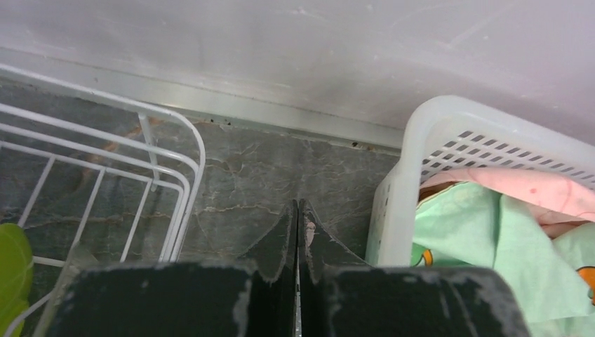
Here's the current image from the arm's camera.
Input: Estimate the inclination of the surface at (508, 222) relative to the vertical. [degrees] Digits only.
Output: 58
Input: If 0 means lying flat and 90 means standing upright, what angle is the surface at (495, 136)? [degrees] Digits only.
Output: 72
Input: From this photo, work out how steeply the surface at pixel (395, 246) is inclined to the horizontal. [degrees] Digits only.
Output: 2
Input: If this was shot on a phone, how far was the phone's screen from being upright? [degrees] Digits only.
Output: 70
